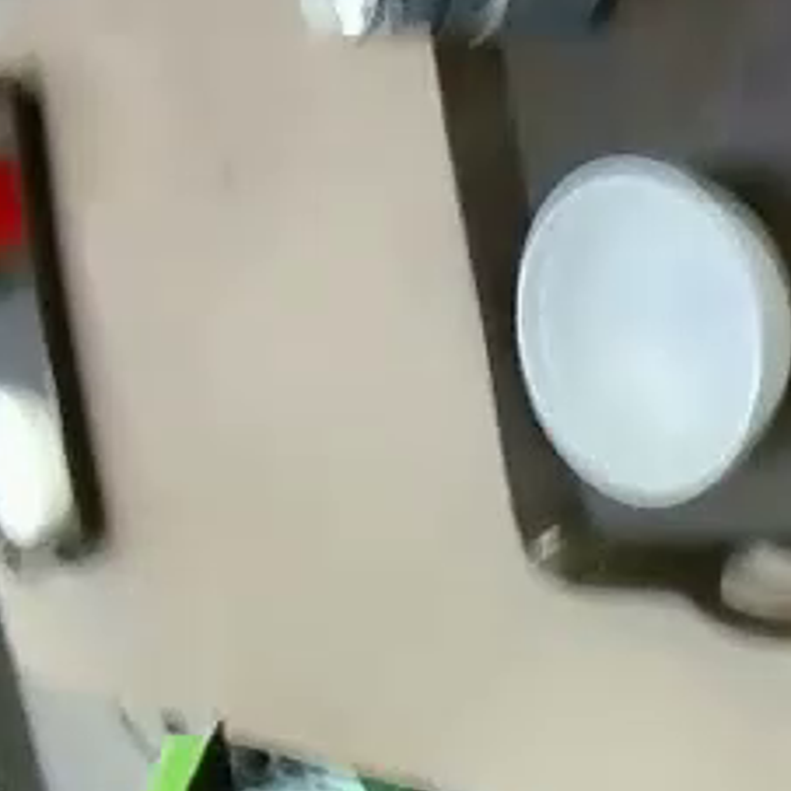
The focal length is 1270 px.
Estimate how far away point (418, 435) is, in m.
0.636
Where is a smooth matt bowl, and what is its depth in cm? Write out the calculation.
Location: (649, 299)
Edges: (654, 162), (654, 505)
Size in the image = 505 - 162 = 343 px
Real size ≈ 12.1 cm
Distance = focal length * real size / size in the image = 1270 * 12.1 / 343 = 44.8 cm
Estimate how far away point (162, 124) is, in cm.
77.4
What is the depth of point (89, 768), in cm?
368.4
